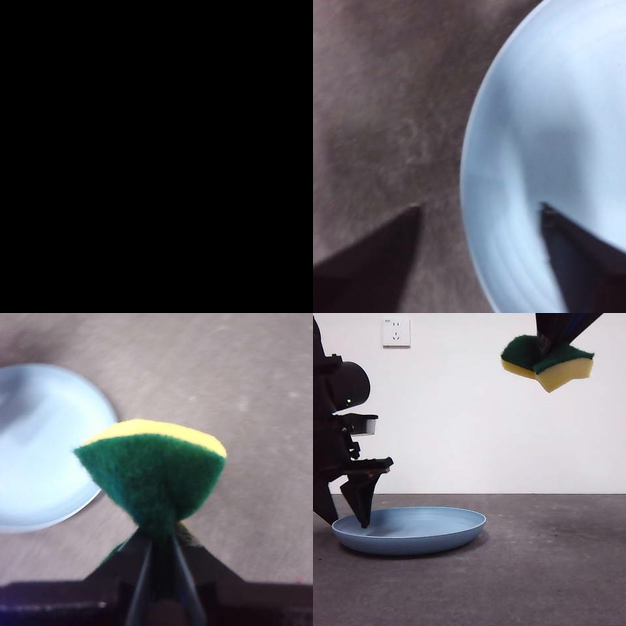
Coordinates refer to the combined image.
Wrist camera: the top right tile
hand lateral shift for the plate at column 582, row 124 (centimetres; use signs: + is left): -5.2
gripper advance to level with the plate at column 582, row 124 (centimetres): 3.5
